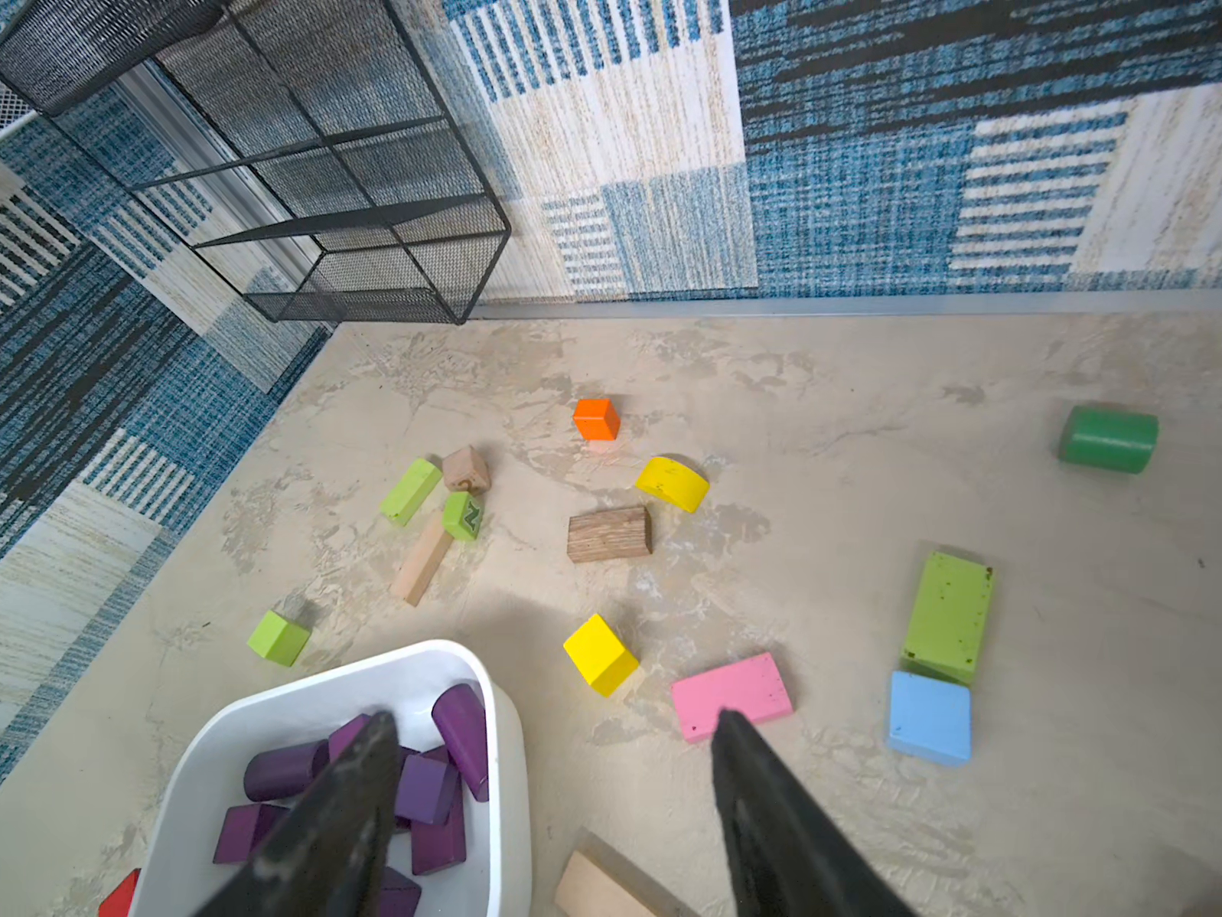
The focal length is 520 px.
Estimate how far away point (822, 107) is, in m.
0.356
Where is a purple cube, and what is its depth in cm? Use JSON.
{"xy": [251, 823], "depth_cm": 34.9}
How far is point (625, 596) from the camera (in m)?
0.362
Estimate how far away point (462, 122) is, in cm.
48.4
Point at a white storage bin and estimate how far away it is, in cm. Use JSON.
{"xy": [399, 682], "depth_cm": 35.2}
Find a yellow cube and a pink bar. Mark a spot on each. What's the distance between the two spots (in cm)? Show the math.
Yellow cube: pixel (602, 657), depth ≈ 31.4 cm
Pink bar: pixel (745, 685), depth ≈ 28.9 cm
Offset in the image plane ≈ 7.8 cm
Depth offset = 31.4 − 28.9 = 2.5 cm
Straight-line distance = √(offset in the image plane² + depth offset²) = √(7.8² + 2.5²) = 8.2 cm
